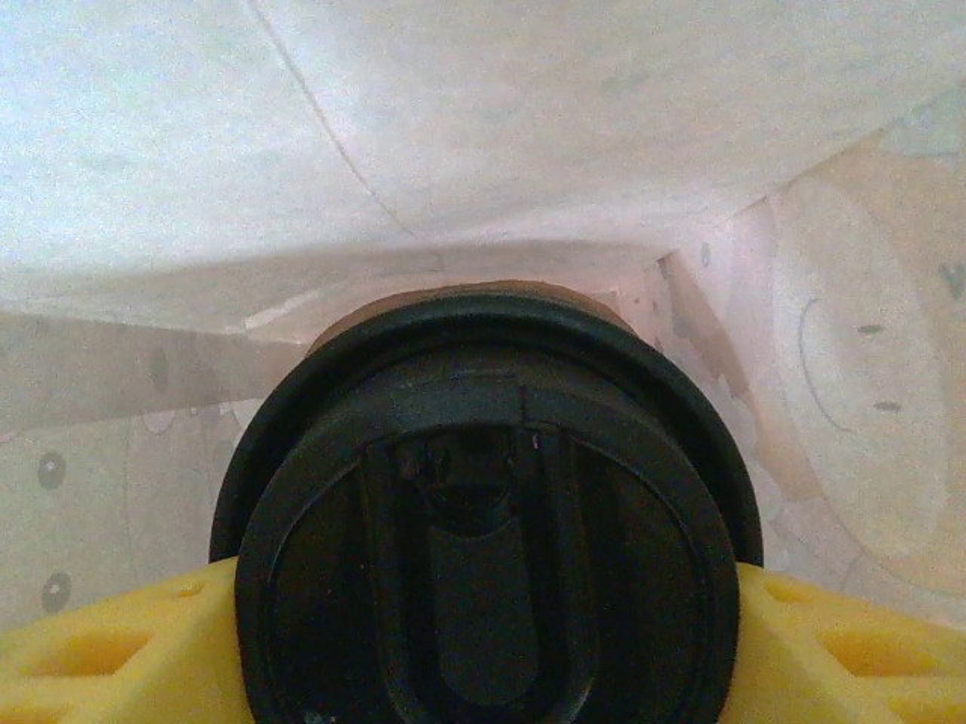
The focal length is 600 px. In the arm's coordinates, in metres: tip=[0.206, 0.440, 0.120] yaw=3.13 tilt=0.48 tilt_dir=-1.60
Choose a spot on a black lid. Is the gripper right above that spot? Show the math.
Black lid: at (483, 558)
Spot straight below the gripper: (485, 592)
Error right in the picture: about 0.000 m
Error up in the picture: about 0.011 m
Picture right, in the arm's axes = (cos(yaw), sin(yaw)) = (cos(3.13), sin(3.13)) = (-1.000, 0.012)
Picture up, in the arm's axes = (-sin(yaw), cos(yaw)) = (-0.012, -1.000)
Move = error right * picture right + error up * picture up = 0.000 * (-1.000, 0.012) + 0.011 * (-0.012, -1.000) = (0.000, -0.011) m
New position = tip + move = (0.206, 0.440) + (0.000, -0.011) = (0.206, 0.429) m
Distance to move = sqrt(0.000^2 + (-0.011)^2) = 0.011 m
Lined up (within 0.02 m)? 0.011 < 0.02, so yes
